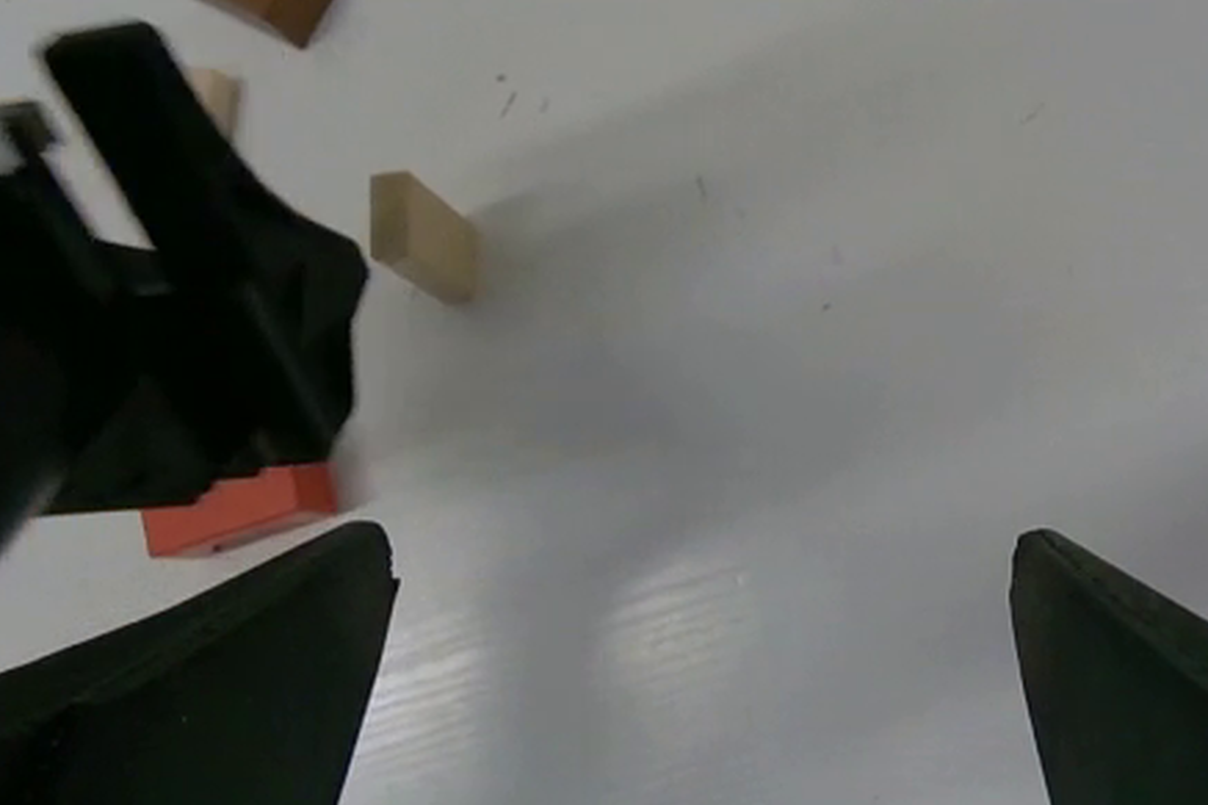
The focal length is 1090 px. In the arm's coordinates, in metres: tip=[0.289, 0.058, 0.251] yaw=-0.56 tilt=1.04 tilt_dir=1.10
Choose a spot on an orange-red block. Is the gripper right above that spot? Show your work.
Orange-red block: at (236, 513)
Spot straight below the gripper: (831, 581)
Error right in the image ~ -0.204 m
Error up in the image ~ 0.023 m
Image right, in the arm's axes = (cos(yaw), sin(yaw)) = (cos(-0.56), sin(-0.56)) = (0.847, -0.531)
Image up, in the arm's axes = (-sin(yaw), cos(yaw)) = (0.531, 0.847)
Move = error right * image right + error up * image up = -0.204 * (0.847, -0.531) + 0.023 * (0.531, 0.847) = (-0.161, 0.128) m
New position = tip + move = (0.289, 0.058) + (-0.161, 0.128) = (0.128, 0.186) m
Distance to move = sqrt((-0.161)**2 + 0.128**2) = 0.206 m
Lined up (within 0.02 m)? 0.206 >= 0.02, so no
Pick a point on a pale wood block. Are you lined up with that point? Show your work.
Pale wood block: at (421, 236)
Spot straight below the gripper: (831, 581)
Error right in the image ~ -0.131 m
Error up in the image ~ 0.113 m
Image right, in the arm's axes = (cos(yaw), sin(yaw)) = (cos(-0.56), sin(-0.56)) = (0.847, -0.531)
Image up, in the arm's axes = (-sin(yaw), cos(yaw)) = (0.531, 0.847)
Move = error right * image right + error up * image up = -0.131 * (0.847, -0.531) + 0.113 * (0.531, 0.847) = (-0.051, 0.165) m
New position = tip + move = (0.289, 0.058) + (-0.051, 0.165) = (0.238, 0.223) m
Distance to move = sqrt((-0.051)**2 + 0.165**2) = 0.173 m
Lined up (within 0.02 m)? 0.173 >= 0.02, so no
